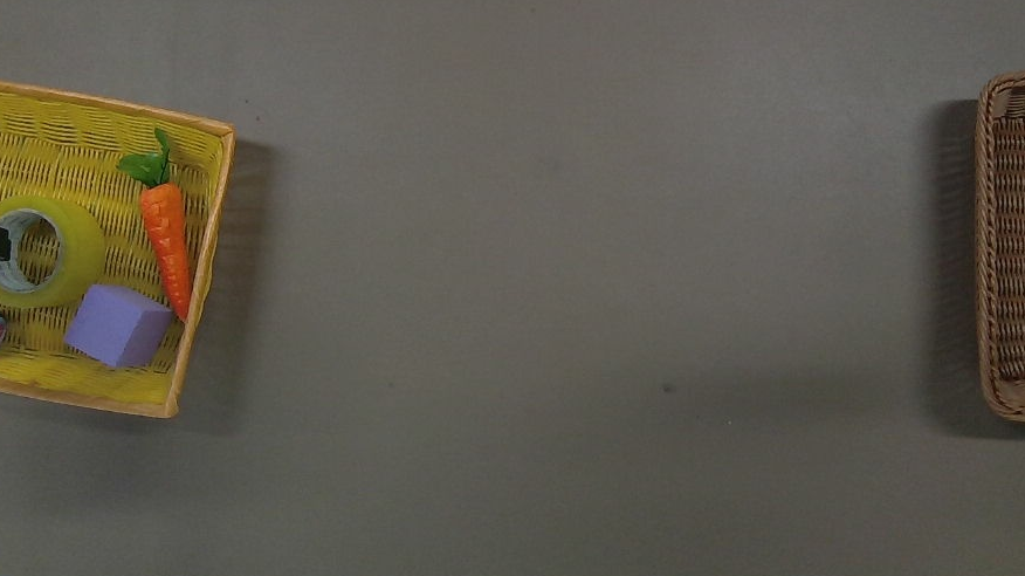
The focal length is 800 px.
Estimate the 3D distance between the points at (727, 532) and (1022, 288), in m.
0.395
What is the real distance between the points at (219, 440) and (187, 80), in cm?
38.1
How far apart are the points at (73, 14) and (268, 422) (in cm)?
49.0
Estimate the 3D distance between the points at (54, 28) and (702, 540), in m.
0.880
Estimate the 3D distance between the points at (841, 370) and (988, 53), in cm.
38.2
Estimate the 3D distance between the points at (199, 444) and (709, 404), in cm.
53.0
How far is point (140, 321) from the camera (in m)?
0.768
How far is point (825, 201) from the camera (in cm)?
85.3
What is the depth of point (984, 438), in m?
0.837
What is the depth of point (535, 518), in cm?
82.3
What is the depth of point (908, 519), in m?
0.819
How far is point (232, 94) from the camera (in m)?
0.861
